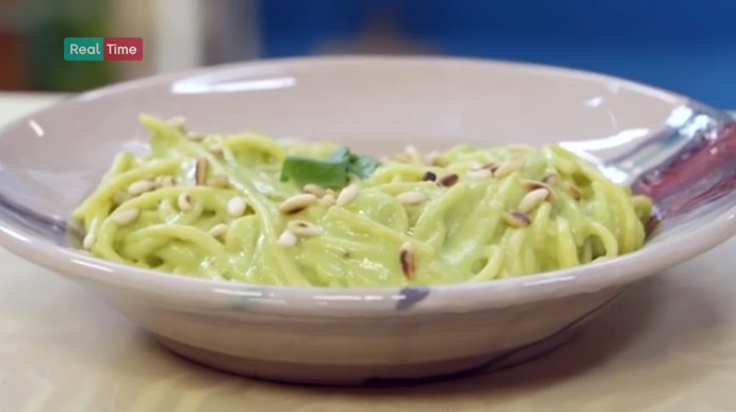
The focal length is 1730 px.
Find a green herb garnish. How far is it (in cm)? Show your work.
Position in the image: (328, 168)
Edge pixels: (281, 172), (379, 164)
Apparent size = sqrt((379 - 281)^2 + (172 - 164)^2) = 98 px
Physical size: about 3.2 cm
Distance from the camera = focal length * physical size / apparent size = 1730 * 3.2 / 98 = 56.5 cm
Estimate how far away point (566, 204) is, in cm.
55.3
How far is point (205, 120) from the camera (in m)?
0.673
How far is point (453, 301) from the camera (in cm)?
45.4
